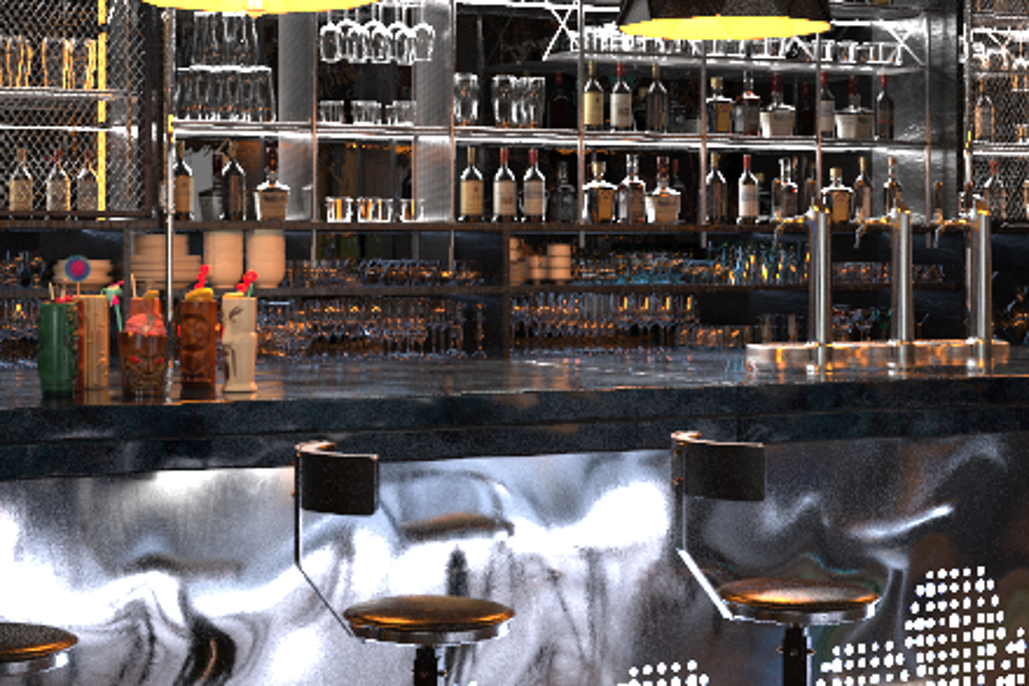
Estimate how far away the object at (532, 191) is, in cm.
824.4
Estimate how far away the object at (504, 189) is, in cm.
821.4
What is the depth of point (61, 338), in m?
4.489
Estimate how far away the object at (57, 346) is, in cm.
437.4
